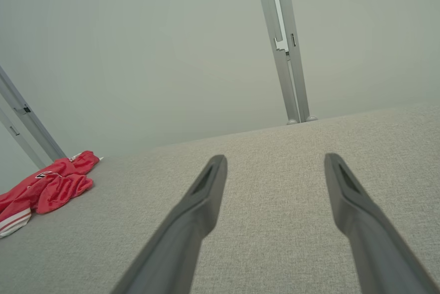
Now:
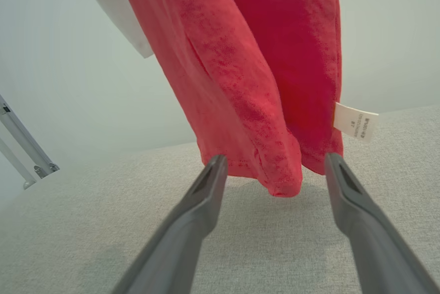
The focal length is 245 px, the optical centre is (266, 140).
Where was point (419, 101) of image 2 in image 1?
[416, 100]
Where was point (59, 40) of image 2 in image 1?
[79, 45]
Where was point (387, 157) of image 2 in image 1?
[381, 146]
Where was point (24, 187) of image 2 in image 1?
hidden
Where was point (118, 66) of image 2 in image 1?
[134, 68]
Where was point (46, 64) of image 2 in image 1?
[66, 67]
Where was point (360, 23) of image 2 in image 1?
[359, 27]
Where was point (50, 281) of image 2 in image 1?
[91, 253]
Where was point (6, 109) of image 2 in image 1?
[27, 110]
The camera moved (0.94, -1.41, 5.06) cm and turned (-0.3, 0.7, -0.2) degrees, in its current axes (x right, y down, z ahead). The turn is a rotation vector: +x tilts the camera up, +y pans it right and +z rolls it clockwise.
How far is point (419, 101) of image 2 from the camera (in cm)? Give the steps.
In image 1: (416, 100)
Lens distortion: small
Corrected for the turn = (416, 100) rotated by (0.3, -0.7, 0.2) degrees = (412, 99)
Parallax in x = 412 − 419 = -7 px, too small to triangulate
Estimated depth ≈ 69.9 cm
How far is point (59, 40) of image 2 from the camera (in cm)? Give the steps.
In image 1: (79, 45)
Lens distortion: too large to triangulate
Estimated depth ≈ 72.1 cm
